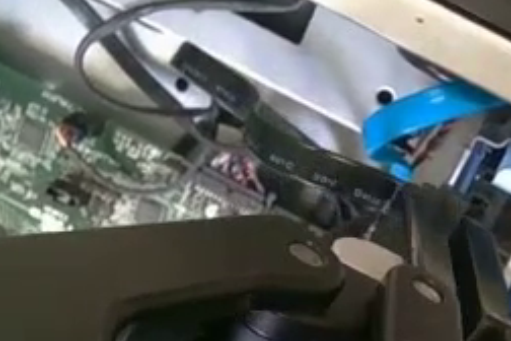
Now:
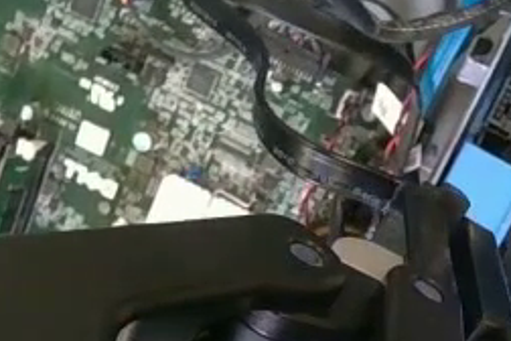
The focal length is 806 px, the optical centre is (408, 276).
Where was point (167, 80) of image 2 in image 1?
[115, 212]
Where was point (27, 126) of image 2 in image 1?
out of view
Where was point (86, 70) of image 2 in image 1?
[35, 200]
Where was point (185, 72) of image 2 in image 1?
[132, 204]
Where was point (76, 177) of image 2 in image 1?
hidden
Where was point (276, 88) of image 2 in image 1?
hidden
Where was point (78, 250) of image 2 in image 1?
on the gripper
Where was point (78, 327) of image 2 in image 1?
on the gripper
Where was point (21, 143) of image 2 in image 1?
out of view
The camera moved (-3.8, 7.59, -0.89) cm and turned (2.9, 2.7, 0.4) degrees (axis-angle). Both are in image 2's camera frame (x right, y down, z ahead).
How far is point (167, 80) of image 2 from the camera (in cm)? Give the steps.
Match in image 1: (115, 212)
Lens distortion: small
With the camera's turn undone = (115, 212) rotated by (-2.9, -2.7, -0.4) degrees = (72, 254)
Shift in y = 254 - 80 = 174 px
Pixels from centre = 254 - 276 = -22 px
Depth = (focal length * move down - pixels from centre * move ahead) / shift = (806 * 7.59 - (-22) * (-0.89)) / 174 = (6117.54 - 19.58) / 174 = 6097.96 / 174 = 35.0 cm
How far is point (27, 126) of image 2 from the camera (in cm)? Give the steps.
Match in image 1: out of view, so can't triangulate
Estimated depth: about 35.6 cm
